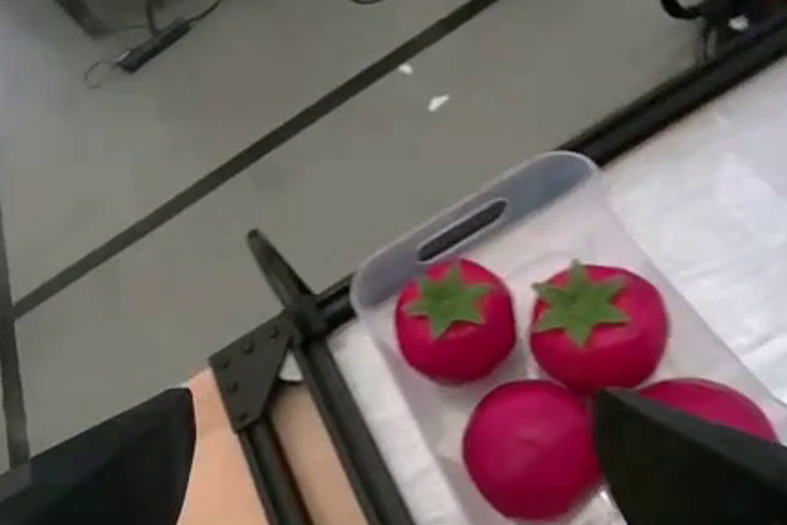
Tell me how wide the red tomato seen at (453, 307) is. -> Best guess: 6.0 centimetres.
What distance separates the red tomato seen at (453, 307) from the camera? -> It's roughly 30.0 centimetres from the lens.
